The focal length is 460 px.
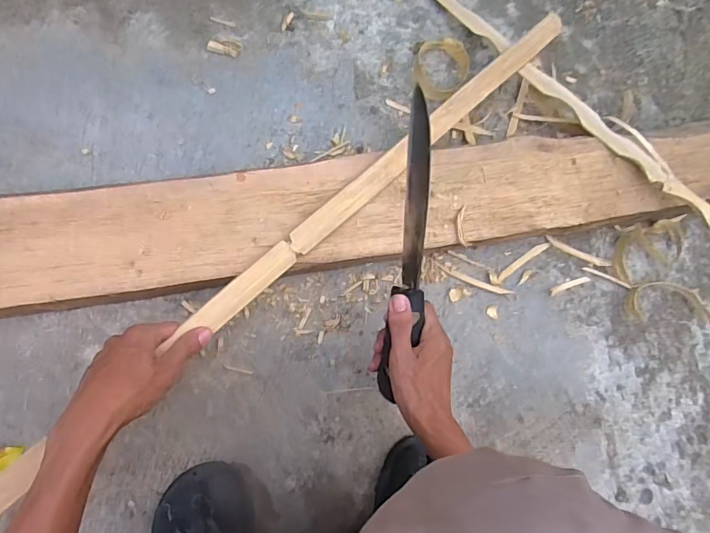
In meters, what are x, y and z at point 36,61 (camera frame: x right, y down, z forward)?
(-0.367, -0.232, 0.530)

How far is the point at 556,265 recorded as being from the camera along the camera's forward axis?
650mm

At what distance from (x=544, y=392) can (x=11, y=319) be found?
2.133 ft

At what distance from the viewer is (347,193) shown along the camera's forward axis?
0.521 m

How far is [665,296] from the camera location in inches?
26.87

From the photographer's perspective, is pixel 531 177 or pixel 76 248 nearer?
pixel 76 248

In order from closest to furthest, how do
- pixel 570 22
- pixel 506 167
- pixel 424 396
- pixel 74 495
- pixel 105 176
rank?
pixel 74 495, pixel 424 396, pixel 105 176, pixel 506 167, pixel 570 22

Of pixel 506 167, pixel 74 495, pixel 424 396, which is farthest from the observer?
pixel 506 167

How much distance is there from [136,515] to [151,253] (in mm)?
293

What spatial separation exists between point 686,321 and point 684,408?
0.398 feet

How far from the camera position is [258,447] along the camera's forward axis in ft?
1.700

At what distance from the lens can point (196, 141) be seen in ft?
1.842

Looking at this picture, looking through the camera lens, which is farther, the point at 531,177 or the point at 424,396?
the point at 531,177

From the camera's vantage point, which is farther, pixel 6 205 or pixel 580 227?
pixel 580 227

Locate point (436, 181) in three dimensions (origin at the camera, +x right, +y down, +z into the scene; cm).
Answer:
(9.4, -9.7, 57.4)

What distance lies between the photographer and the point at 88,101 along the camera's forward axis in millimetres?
539

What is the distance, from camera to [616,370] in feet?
2.118

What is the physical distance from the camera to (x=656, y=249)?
68.6 cm

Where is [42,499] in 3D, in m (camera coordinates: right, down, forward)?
(-0.214, 0.159, 0.286)

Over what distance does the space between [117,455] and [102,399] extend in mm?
186

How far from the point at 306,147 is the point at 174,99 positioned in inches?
6.59

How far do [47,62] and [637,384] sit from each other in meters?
0.847

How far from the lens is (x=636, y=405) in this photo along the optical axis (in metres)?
0.647
